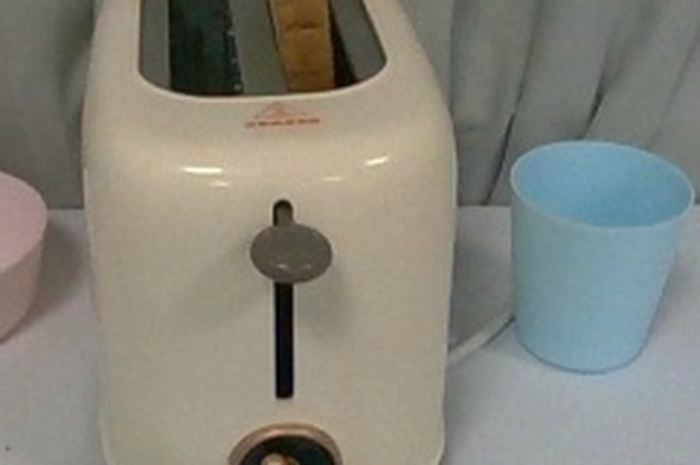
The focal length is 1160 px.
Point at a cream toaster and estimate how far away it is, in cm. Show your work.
Pixel: (268, 225)
Endpoints: (88, 229), (451, 229)
Apparent size = 451 - 88 = 363 px
Real size ≈ 12.0 cm
Distance = focal length * real size / apparent size = 1160 * 12.0 / 363 = 38.3 cm
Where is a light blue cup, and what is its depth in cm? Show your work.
Pixel: (573, 239)
Endpoints: (602, 143), (602, 370)
Apparent size = 370 - 143 = 227 px
Real size ≈ 10.0 cm
Distance = focal length * real size / apparent size = 1160 * 10.0 / 227 = 51.1 cm
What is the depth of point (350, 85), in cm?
42.4
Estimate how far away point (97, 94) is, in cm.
40.6
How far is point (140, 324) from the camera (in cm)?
38.7
